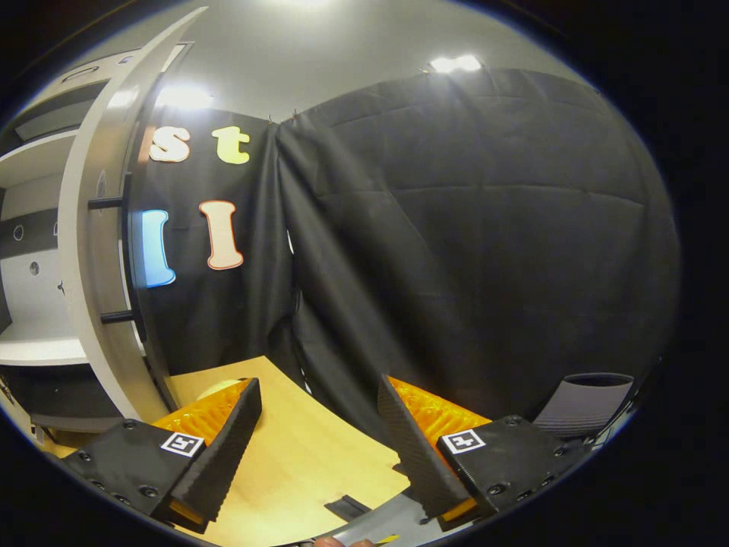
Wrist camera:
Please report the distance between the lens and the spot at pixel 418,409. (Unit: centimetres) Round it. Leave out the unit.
10
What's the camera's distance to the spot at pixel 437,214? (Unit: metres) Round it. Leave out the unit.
0.67
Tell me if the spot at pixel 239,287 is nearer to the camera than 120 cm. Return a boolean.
True
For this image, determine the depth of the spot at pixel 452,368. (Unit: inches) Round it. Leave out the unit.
26
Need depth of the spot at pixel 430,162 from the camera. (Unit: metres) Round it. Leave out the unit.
0.66
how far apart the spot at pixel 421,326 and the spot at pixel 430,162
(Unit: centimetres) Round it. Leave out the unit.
57
